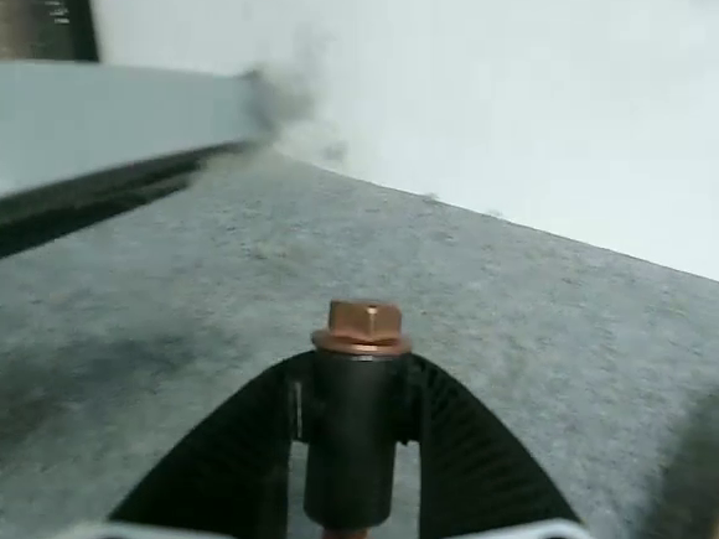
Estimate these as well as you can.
Q1. distance pixel (676, 27) and the black sleeve at (351, 433)
Use a full sentence.
A1. Going straight from pixel (676, 27) to the black sleeve at (351, 433) covers 0.378 metres.

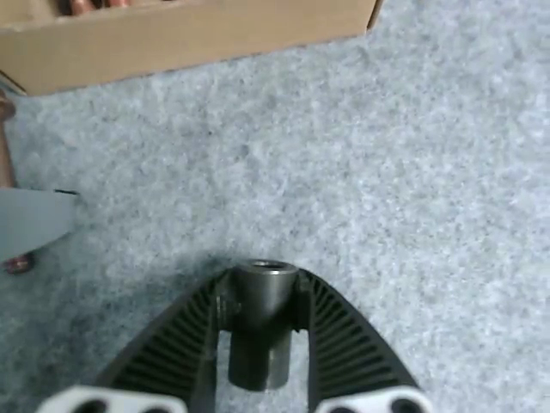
Q2. distance pixel (488, 255) and the dark metal sleeve at (259, 311)
Use a full sentence.
A2. Going straight from pixel (488, 255) to the dark metal sleeve at (259, 311) covers 0.089 metres.

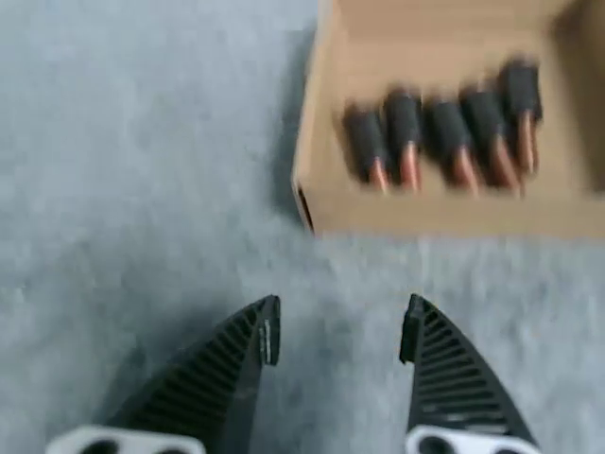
Q3. distance the box at (317, 194) and pixel (96, 323)
Use a full sentence.
A3. Going straight from the box at (317, 194) to pixel (96, 323) covers 0.113 metres.

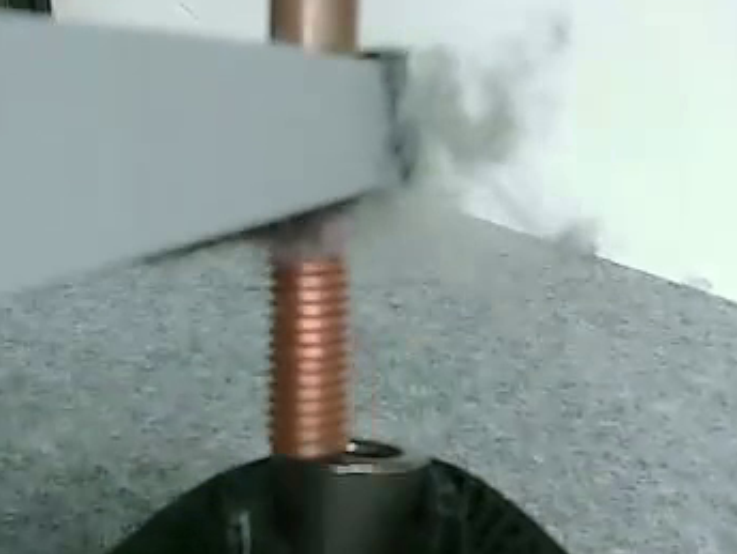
Q4. distance pixel (543, 167) and pixel (169, 552)
Use a full sentence.
A4. Going straight from pixel (543, 167) to pixel (169, 552) covers 0.440 metres.

